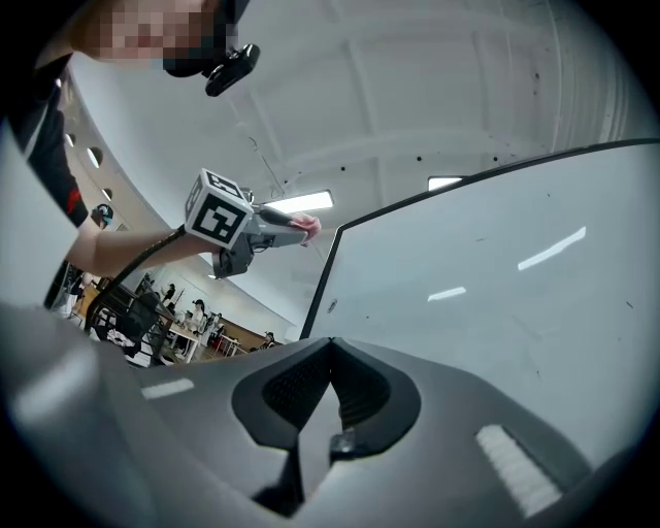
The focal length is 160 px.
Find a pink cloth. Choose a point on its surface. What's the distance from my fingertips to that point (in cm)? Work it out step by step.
Where the fingertips would meet: pixel (321, 335), depth ≈ 10.7 cm
Pink cloth: pixel (301, 221), depth ≈ 27.2 cm
Forward = object depth - fingertip depth = 27.2 - 10.7 = 16.5 cm
Right of the fingertips ≈ -4.6 cm
Down from the fingertips ≈ -12.6 cm
Distance = √(forward² + right² + down²) = √(16.5² + (-4.6)² + (-12.6)²) = 21.3 cm
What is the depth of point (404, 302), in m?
0.172
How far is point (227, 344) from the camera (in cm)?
488.2
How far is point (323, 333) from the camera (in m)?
0.226
